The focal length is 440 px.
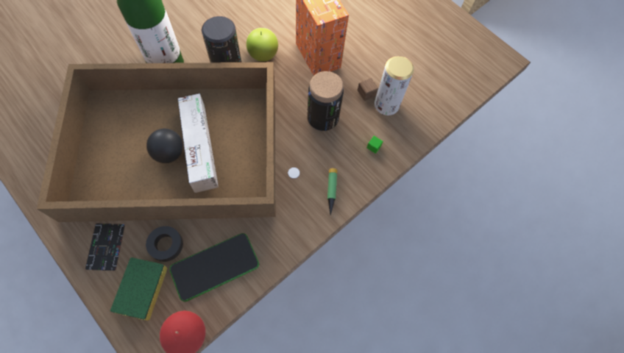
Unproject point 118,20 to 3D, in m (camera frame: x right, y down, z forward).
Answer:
(-0.442, -0.357, 1.000)

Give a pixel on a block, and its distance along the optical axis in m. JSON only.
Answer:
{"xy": [367, 89], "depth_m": 0.913}

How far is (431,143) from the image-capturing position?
0.902 meters

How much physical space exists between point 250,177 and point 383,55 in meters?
0.413

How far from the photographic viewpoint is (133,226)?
81.2cm

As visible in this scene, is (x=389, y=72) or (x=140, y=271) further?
(x=389, y=72)

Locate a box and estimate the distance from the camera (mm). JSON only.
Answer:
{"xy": [321, 33], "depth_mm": 833}

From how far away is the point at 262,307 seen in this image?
1502mm

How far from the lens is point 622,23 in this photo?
2.064m

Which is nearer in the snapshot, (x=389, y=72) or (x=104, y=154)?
(x=389, y=72)

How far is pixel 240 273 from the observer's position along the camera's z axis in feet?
2.548

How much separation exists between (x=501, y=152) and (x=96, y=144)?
58.83 inches

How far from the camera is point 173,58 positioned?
35.59 inches

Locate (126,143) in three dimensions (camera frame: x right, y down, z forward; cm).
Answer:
(-37.0, -6.7, 87.6)

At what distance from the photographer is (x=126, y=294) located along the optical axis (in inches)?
29.05

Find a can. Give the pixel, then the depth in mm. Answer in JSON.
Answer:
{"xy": [394, 85], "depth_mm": 824}

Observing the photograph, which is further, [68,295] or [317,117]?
[68,295]

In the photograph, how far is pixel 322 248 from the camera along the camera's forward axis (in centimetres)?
159.0

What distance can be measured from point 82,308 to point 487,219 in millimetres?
1474

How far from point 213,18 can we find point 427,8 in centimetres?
51.2
